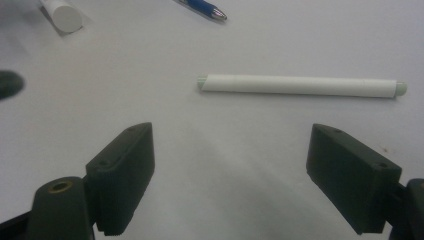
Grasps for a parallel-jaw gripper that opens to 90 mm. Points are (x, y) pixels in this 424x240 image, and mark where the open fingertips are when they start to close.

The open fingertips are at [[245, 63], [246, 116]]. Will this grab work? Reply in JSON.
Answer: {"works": true}

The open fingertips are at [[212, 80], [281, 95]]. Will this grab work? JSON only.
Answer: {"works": false, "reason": "too_narrow"}

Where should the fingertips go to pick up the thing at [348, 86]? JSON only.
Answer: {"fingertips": [[292, 73], [296, 107]]}

